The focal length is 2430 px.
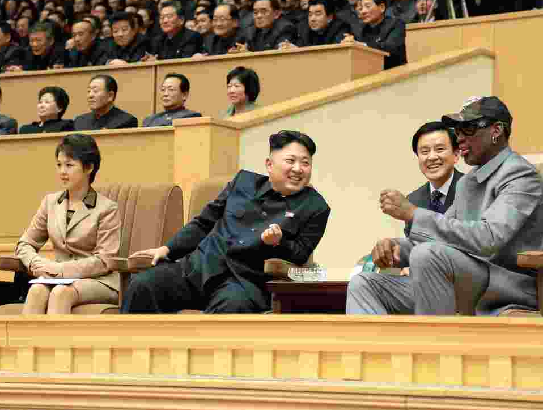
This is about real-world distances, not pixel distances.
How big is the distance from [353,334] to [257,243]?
9.05 ft

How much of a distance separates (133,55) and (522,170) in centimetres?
1138

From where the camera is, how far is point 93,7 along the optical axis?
2215 cm

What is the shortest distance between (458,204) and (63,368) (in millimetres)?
1424

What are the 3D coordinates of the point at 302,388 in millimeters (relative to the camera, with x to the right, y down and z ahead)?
(65, 382, 5063)

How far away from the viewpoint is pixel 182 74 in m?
15.0

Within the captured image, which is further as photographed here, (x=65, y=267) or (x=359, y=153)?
(x=359, y=153)

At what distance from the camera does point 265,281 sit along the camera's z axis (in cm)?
781

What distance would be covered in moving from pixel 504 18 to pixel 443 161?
718cm

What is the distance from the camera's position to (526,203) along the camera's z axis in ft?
20.6

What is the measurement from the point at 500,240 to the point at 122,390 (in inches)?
45.9

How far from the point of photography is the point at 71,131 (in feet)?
42.9

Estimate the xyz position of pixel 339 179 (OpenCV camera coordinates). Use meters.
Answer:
(0.35, -0.13, 12.40)

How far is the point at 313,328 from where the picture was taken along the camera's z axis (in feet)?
16.7

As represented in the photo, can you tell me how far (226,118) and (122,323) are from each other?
675cm

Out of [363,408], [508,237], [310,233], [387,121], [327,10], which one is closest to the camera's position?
[363,408]

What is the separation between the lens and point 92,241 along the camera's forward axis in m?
8.65

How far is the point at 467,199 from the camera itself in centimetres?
661

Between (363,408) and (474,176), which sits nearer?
(363,408)

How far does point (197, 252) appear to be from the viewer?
8032 mm

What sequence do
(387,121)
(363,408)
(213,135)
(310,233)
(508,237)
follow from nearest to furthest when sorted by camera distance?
(363,408), (508,237), (310,233), (213,135), (387,121)

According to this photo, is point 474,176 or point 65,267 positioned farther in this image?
point 65,267

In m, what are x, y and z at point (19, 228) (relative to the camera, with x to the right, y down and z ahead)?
(-1.30, 0.12, 12.52)
